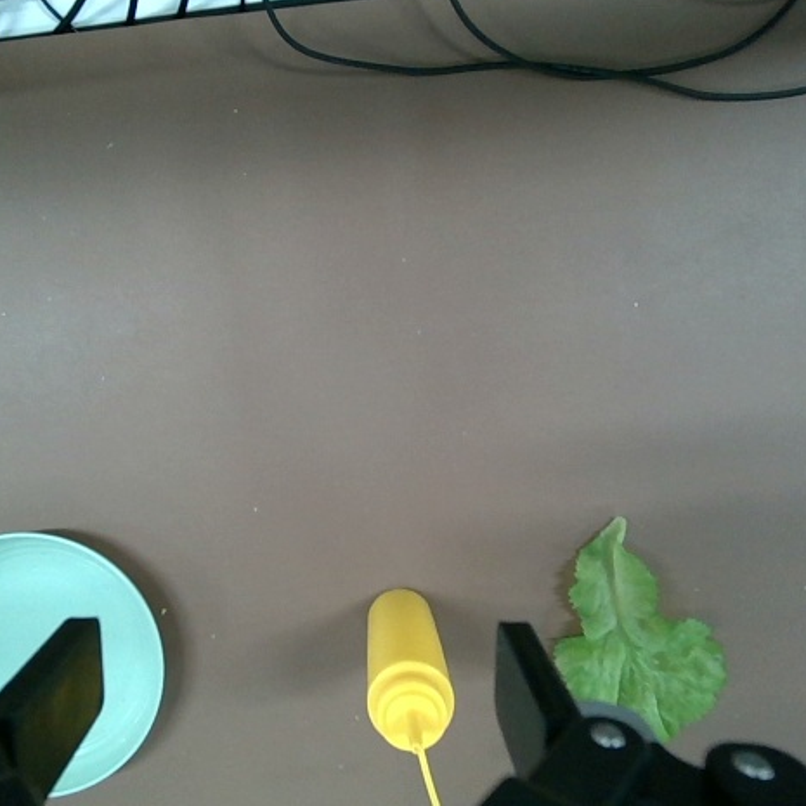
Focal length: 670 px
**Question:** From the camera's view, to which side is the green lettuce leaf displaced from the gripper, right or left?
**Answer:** right

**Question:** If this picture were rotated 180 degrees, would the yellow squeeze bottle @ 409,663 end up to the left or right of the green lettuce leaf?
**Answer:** right

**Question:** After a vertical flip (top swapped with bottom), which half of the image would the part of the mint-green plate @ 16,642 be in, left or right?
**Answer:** left

